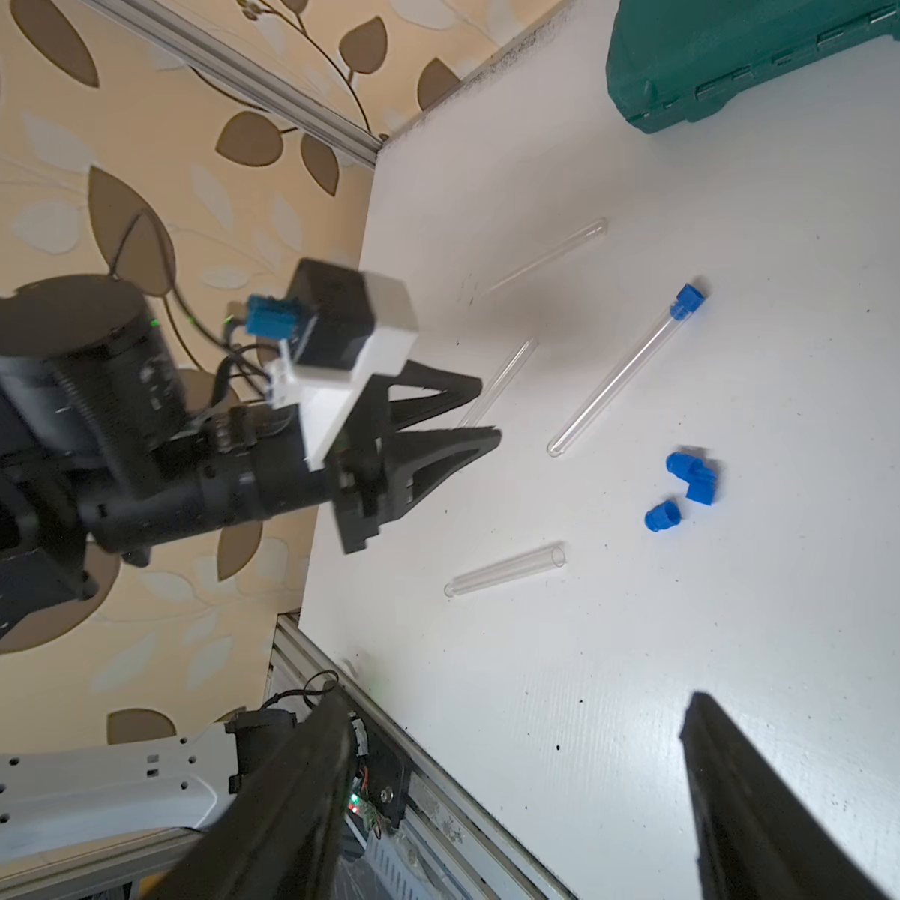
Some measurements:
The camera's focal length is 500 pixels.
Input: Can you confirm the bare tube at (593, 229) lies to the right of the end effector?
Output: yes
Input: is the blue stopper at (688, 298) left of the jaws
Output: no
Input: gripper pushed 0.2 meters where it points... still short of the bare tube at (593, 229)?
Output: yes
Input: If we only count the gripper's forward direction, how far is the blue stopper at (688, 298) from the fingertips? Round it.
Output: 0.28 meters
